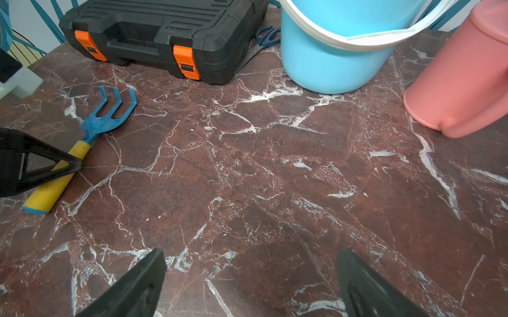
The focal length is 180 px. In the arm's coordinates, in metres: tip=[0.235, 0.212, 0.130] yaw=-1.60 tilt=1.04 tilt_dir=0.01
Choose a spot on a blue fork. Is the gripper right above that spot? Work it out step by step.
Blue fork: at (39, 204)
Spot straight below the gripper: (257, 269)
Error right in the picture ~ -0.275 m
Error up in the picture ~ 0.062 m
Picture right, in the arm's axes = (cos(yaw), sin(yaw)) = (cos(-1.60), sin(-1.60)) = (-0.029, -1.000)
Picture up, in the arm's axes = (-sin(yaw), cos(yaw)) = (1.000, -0.029)
Move = error right * picture right + error up * picture up = -0.275 * (-0.029, -1.000) + 0.062 * (1.000, -0.029) = (0.070, 0.273) m
New position = tip + move = (0.235, 0.212) + (0.070, 0.273) = (0.305, 0.485) m
Distance to move = sqrt(0.070**2 + 0.273**2) = 0.282 m
Lined up (within 0.02 m)? 0.282 >= 0.02, so no
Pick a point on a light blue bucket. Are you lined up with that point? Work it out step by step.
Light blue bucket: at (329, 69)
Spot straight below the gripper: (257, 269)
Error right in the picture ~ 0.108 m
Error up in the picture ~ 0.230 m
Picture right, in the arm's axes = (cos(yaw), sin(yaw)) = (cos(-1.60), sin(-1.60)) = (-0.029, -1.000)
Picture up, in the arm's axes = (-sin(yaw), cos(yaw)) = (1.000, -0.029)
Move = error right * picture right + error up * picture up = 0.108 * (-0.029, -1.000) + 0.230 * (1.000, -0.029) = (0.227, -0.115) m
New position = tip + move = (0.235, 0.212) + (0.227, -0.115) = (0.462, 0.097) m
Distance to move = sqrt(0.227**2 + (-0.115)**2) = 0.254 m
Lined up (within 0.02 m)? 0.254 >= 0.02, so no
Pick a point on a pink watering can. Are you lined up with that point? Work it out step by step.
Pink watering can: at (456, 99)
Spot straight below the gripper: (257, 269)
Error right in the picture ~ 0.256 m
Error up in the picture ~ 0.173 m
Picture right, in the arm's axes = (cos(yaw), sin(yaw)) = (cos(-1.60), sin(-1.60)) = (-0.029, -1.000)
Picture up, in the arm's axes = (-sin(yaw), cos(yaw)) = (1.000, -0.029)
Move = error right * picture right + error up * picture up = 0.256 * (-0.029, -1.000) + 0.173 * (1.000, -0.029) = (0.166, -0.261) m
New position = tip + move = (0.235, 0.212) + (0.166, -0.261) = (0.401, -0.049) m
Distance to move = sqrt(0.166**2 + (-0.261)**2) = 0.309 m
Lined up (within 0.02 m)? 0.309 >= 0.02, so no
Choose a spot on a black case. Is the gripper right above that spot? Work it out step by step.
Black case: at (136, 30)
Spot straight below the gripper: (257, 269)
Error right in the picture ~ -0.228 m
Error up in the picture ~ 0.368 m
Picture right, in the arm's axes = (cos(yaw), sin(yaw)) = (cos(-1.60), sin(-1.60)) = (-0.029, -1.000)
Picture up, in the arm's axes = (-sin(yaw), cos(yaw)) = (1.000, -0.029)
Move = error right * picture right + error up * picture up = -0.228 * (-0.029, -1.000) + 0.368 * (1.000, -0.029) = (0.375, 0.217) m
New position = tip + move = (0.235, 0.212) + (0.375, 0.217) = (0.610, 0.429) m
Distance to move = sqrt(0.375**2 + 0.217**2) = 0.433 m
Lined up (within 0.02 m)? 0.433 >= 0.02, so no
